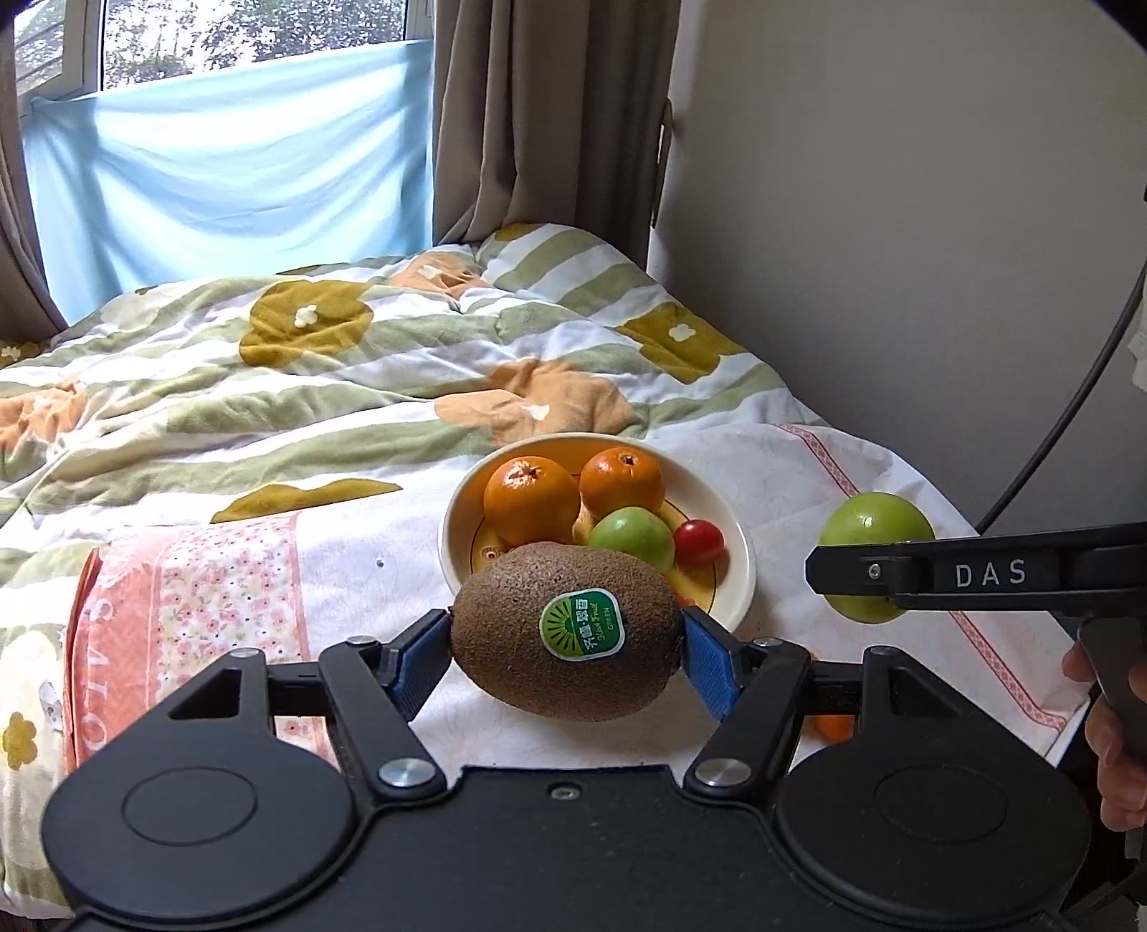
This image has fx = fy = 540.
Question: Would the brown kiwi need a longer hook than the red cherry tomato at pixel (700, 542) to pull it in to the camera? Return JSON.
Answer: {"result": "no"}

Question: If a sensor reports each object's distance from the lens in meters, which reading would be lower, the red cherry tomato at pixel (700, 542) or the brown kiwi? Return JSON.
Answer: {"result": "the brown kiwi"}

